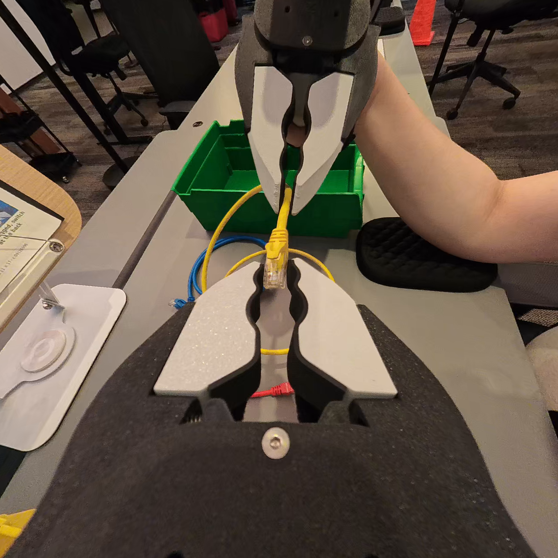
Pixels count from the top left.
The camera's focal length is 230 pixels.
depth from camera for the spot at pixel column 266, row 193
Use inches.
The spot at pixel column 266, row 193 sits about 6.6in away.
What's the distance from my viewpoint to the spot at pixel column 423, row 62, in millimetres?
About 2235mm.
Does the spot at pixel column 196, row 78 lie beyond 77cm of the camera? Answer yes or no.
yes
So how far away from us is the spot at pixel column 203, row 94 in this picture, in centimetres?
87.4cm.
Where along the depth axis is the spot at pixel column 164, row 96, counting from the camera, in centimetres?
About 108.4cm from the camera.
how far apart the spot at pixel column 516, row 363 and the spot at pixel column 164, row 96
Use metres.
Roughly 1.481m.
